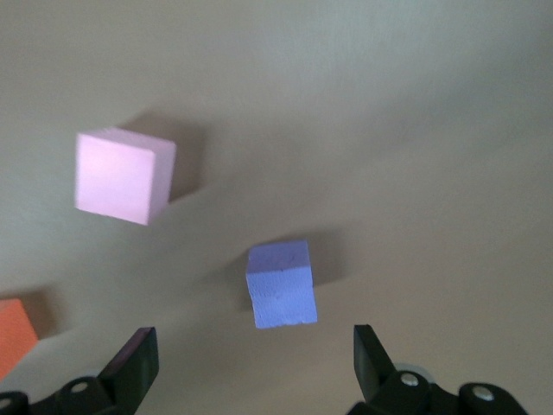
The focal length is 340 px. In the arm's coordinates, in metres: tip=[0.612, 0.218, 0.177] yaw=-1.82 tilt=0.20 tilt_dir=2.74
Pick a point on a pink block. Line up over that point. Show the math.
Pink block: pixel (123, 166)
Spot straight below the gripper: (271, 211)
Offset right in the image ≈ -0.115 m
Offset up in the image ≈ 0.058 m
Image right, in the arm's axes = (cos(yaw), sin(yaw)) = (cos(-1.82), sin(-1.82)) = (-0.247, -0.969)
Image up, in the arm's axes = (-sin(yaw), cos(yaw)) = (0.969, -0.247)
Move = offset right × image right + offset up × image up = -0.115 × (-0.247, -0.969) + 0.058 × (0.969, -0.247) = (0.085, 0.097) m
New position = tip + move = (0.612, 0.218) + (0.085, 0.097) = (0.697, 0.315) m
Distance to move = √(0.085² + 0.097²) = 0.129 m
Lined up already (within 0.02 m)? 0.129 ≥ 0.02, so no
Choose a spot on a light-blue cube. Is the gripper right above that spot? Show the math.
Light-blue cube: pixel (279, 277)
Spot straight below the gripper: (271, 211)
Offset right in the image ≈ 0.009 m
Offset up in the image ≈ -0.043 m
Image right, in the arm's axes = (cos(yaw), sin(yaw)) = (cos(-1.82), sin(-1.82)) = (-0.247, -0.969)
Image up, in the arm's axes = (-sin(yaw), cos(yaw)) = (0.969, -0.247)
Move = offset right × image right + offset up × image up = 0.009 × (-0.247, -0.969) + (-0.043) × (0.969, -0.247) = (-0.044, 0.002) m
New position = tip + move = (0.612, 0.218) + (-0.044, 0.002) = (0.568, 0.220) m
Distance to move = √((-0.044)² + 0.002²) = 0.044 m
Lined up (within 0.02 m)? 0.044 ≥ 0.02, so no
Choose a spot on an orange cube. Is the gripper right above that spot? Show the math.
Orange cube: pixel (18, 336)
Spot straight below the gripper: (271, 211)
Offset right in the image ≈ -0.273 m
Offset up in the image ≈ -0.129 m
Image right, in the arm's axes = (cos(yaw), sin(yaw)) = (cos(-1.82), sin(-1.82)) = (-0.247, -0.969)
Image up, in the arm's axes = (-sin(yaw), cos(yaw)) = (0.969, -0.247)
Move = offset right × image right + offset up × image up = -0.273 × (-0.247, -0.969) + (-0.129) × (0.969, -0.247) = (-0.058, 0.296) m
New position = tip + move = (0.612, 0.218) + (-0.058, 0.296) = (0.554, 0.514) m
Distance to move = √((-0.058)² + 0.296²) = 0.302 m
Lined up (within 0.02 m)? 0.302 ≥ 0.02, so no
